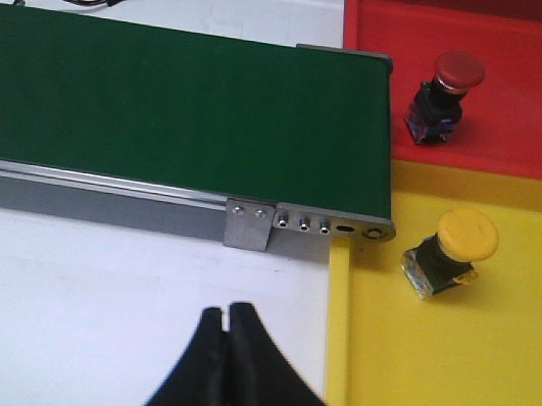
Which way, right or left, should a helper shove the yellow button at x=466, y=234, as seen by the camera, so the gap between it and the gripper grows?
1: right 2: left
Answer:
1: right
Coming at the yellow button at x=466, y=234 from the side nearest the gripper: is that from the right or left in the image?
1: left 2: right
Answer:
1: left
